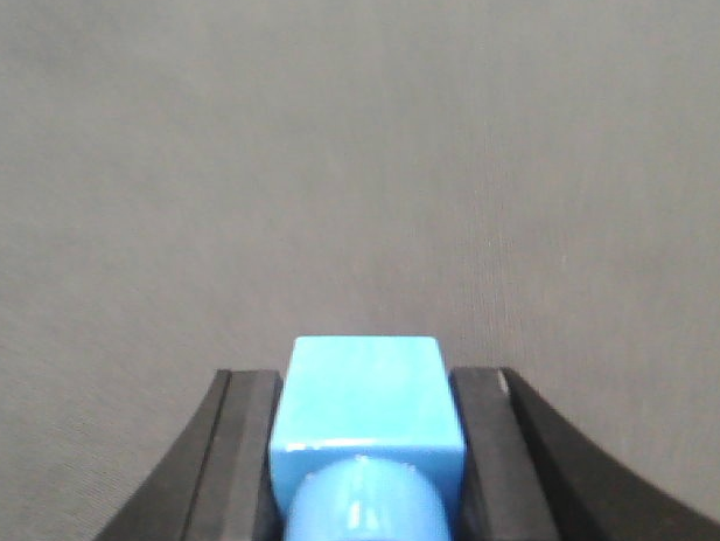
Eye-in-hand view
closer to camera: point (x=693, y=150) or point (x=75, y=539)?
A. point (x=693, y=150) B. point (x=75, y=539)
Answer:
B
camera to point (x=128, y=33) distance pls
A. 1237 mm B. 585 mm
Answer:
B
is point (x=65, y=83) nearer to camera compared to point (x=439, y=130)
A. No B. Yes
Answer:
A
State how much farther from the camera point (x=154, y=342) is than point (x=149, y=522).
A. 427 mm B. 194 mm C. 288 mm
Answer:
C
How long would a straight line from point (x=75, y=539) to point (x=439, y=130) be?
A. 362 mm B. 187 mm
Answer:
A
